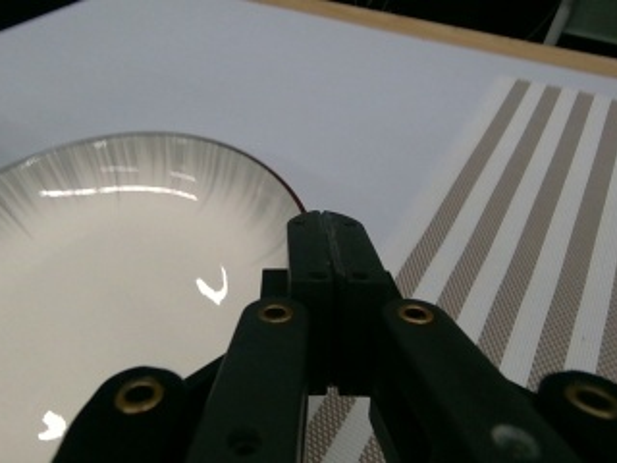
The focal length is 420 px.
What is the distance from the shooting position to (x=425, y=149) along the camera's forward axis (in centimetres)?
28.7

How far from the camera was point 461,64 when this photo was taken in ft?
1.219

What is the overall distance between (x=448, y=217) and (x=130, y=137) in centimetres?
17.9

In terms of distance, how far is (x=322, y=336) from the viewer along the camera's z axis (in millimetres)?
77

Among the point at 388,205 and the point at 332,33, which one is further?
the point at 332,33

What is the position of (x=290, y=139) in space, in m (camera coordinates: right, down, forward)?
(-0.013, -0.065, 0.297)

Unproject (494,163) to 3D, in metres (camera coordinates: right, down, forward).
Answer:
(0.119, -0.044, 0.276)

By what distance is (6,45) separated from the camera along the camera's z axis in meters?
0.394

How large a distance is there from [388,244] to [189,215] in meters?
0.107

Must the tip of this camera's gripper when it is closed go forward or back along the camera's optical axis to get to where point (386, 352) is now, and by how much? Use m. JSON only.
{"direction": "back", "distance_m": 0.045}

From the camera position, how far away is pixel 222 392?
0.170 feet

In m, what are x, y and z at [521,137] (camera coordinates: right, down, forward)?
(0.145, -0.064, 0.294)

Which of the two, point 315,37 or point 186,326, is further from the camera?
point 315,37

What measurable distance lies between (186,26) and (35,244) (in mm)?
317

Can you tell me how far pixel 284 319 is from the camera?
2.69 inches

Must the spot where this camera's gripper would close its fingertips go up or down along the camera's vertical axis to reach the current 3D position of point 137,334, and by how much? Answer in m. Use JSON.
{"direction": "down", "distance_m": 0.039}

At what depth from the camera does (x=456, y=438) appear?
4.7 cm

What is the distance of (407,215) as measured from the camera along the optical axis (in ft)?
0.801

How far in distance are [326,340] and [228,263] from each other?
0.130 meters

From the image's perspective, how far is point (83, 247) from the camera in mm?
211

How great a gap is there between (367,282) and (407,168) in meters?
0.211

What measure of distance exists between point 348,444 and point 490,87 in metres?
0.297

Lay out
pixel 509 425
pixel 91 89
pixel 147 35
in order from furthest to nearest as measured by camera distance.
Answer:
pixel 147 35
pixel 91 89
pixel 509 425

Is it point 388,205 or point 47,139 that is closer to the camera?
point 388,205

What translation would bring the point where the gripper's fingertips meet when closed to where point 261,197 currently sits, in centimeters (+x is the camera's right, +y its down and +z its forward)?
(-2.5, -2.2, 8.5)

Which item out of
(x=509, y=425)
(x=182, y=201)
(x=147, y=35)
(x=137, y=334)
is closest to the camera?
(x=509, y=425)

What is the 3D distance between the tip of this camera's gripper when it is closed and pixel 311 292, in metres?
0.036
